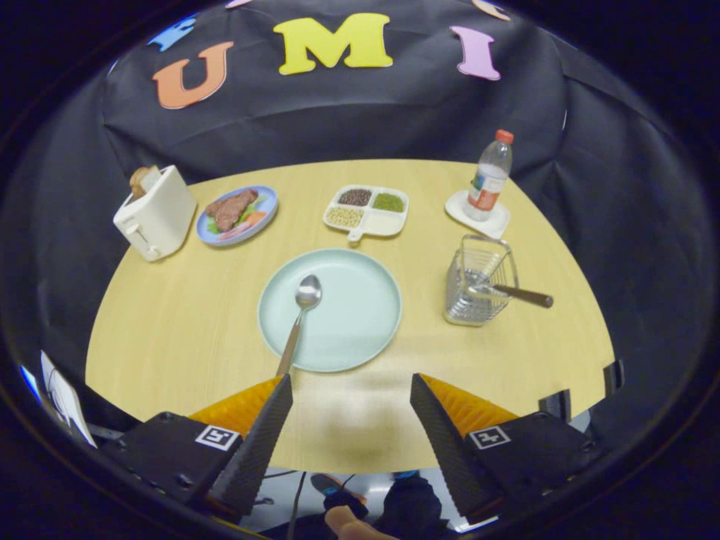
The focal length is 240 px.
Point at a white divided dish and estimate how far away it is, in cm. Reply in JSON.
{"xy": [367, 211], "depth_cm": 47.3}
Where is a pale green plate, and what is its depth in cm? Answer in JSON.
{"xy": [352, 315], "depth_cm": 33.9}
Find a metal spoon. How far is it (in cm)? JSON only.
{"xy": [309, 290], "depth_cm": 35.4}
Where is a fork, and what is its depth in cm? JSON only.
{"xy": [517, 294], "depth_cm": 21.3}
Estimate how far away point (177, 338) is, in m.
0.312
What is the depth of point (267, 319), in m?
0.324
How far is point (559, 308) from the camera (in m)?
0.308
